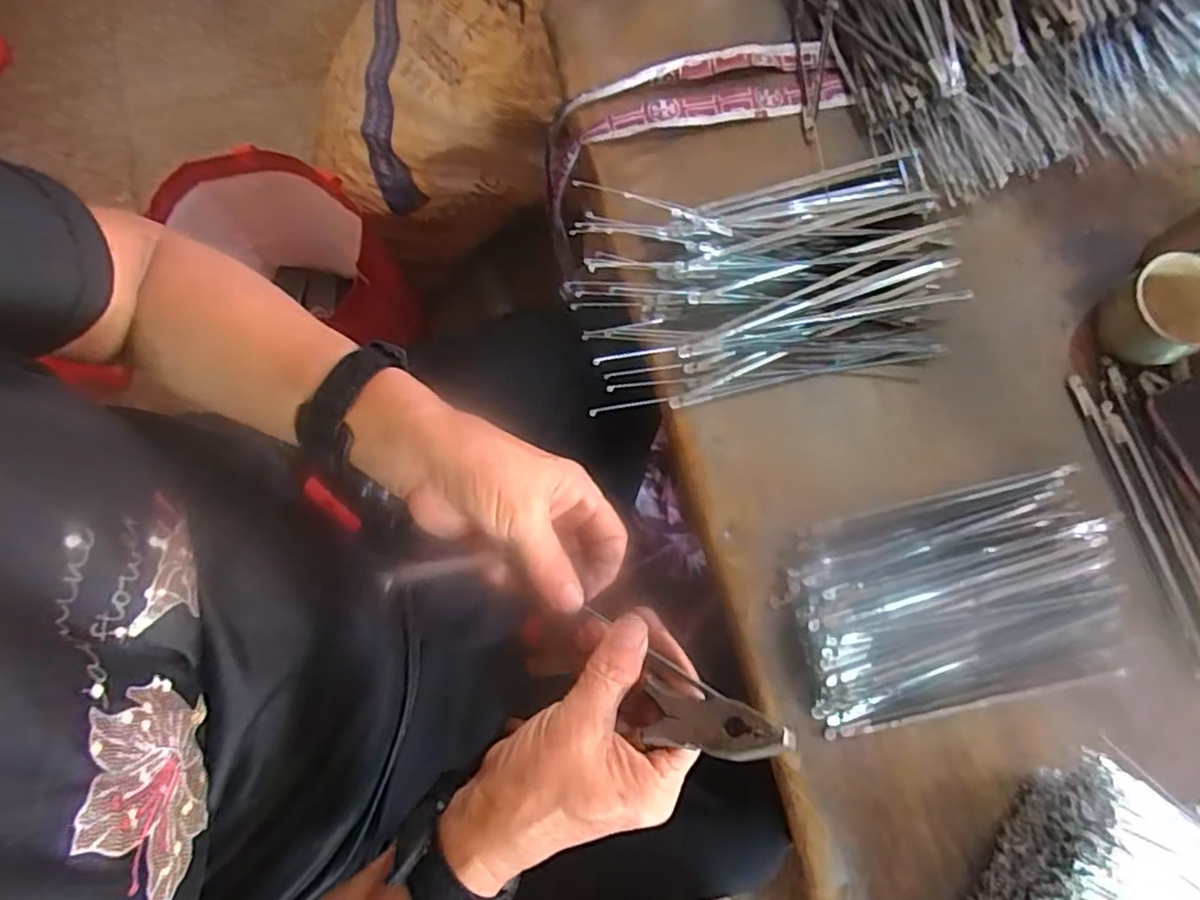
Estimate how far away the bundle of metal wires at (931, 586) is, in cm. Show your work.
Opposite edges: (780, 640), (1116, 557)
True span: about 21.1 cm
Span in pixels = sqrt((1116 - 780)^2 + (640 - 557)^2) = 346 px
Focal length: about 670 px
Depth = focal length * true span / span in pixels = 670 * 21.1 / 346 = 40.9 cm
